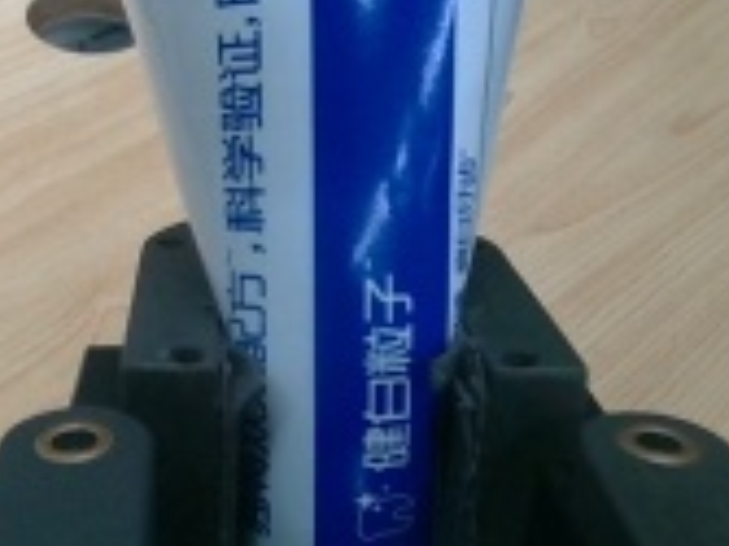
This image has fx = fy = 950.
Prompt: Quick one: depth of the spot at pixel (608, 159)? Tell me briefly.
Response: Along the camera's viewing axis, the spot at pixel (608, 159) is 14.2 inches out.

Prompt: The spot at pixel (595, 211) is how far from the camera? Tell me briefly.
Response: Relative to the camera, the spot at pixel (595, 211) sits at a depth of 13.3 inches.

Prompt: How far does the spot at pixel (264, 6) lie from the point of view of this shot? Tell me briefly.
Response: The spot at pixel (264, 6) appears at a camera distance of 2.9 inches.

